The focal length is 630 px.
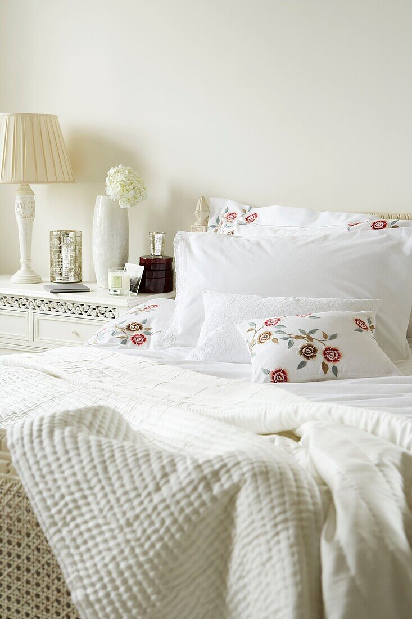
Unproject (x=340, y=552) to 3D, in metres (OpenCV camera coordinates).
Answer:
(0.16, 0.29, 0.77)

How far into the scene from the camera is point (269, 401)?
1271 millimetres

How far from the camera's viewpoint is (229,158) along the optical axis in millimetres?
2932

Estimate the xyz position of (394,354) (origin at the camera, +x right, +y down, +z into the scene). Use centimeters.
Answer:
(59, 14, 200)

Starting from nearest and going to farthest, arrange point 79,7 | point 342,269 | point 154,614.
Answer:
point 154,614 → point 342,269 → point 79,7

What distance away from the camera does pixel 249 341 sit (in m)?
1.84

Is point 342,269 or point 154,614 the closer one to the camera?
point 154,614

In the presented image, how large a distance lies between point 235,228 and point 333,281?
620 mm

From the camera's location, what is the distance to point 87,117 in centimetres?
320

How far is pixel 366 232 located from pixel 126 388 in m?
1.08

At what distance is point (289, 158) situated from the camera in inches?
111

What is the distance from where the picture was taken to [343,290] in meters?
2.03

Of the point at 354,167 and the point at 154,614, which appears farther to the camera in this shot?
the point at 354,167

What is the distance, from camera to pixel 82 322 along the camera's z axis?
282 centimetres

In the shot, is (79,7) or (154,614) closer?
(154,614)

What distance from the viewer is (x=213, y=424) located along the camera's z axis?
3.59ft

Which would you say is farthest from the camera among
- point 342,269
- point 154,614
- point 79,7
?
point 79,7

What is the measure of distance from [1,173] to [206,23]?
116 cm

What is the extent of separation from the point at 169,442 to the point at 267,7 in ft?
7.56

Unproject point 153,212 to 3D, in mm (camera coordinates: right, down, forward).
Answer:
(-258, -476, 3133)

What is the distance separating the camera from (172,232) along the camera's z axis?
3111mm

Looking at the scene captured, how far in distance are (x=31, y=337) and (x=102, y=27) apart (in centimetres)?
155

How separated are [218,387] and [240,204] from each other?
4.90 ft
